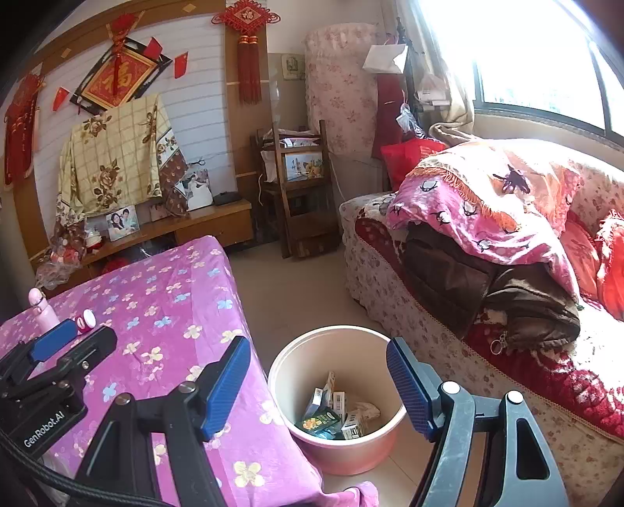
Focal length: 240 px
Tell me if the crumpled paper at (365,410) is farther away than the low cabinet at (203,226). no
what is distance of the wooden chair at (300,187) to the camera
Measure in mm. around 1475 millimeters
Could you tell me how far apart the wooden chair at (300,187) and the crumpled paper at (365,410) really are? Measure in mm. around 1326 millimeters
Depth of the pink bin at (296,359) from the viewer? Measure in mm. around 479 millimeters
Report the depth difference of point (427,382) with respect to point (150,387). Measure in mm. around -198 millimeters
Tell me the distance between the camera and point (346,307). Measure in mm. around 1121 millimeters
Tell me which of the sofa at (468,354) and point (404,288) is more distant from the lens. point (404,288)
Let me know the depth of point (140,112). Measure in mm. around 981 millimeters
